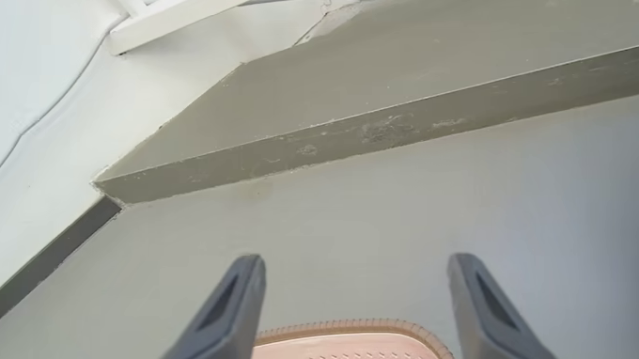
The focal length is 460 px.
1. Can you see whether the spot at (x=96, y=292) or the spot at (x=482, y=57) is farther from the camera?
The spot at (x=96, y=292)
2. Tell me how far into the scene the spot at (x=250, y=85) sits, measured from the camera.
Approx. 857 millimeters
3. The spot at (x=48, y=257) vs the spot at (x=470, y=105): is the first one farther from the camera? Reply YES or NO.
YES
4. What distance separates the spot at (x=96, y=292) from the spot at (x=482, y=57)?
Approx. 711 millimeters
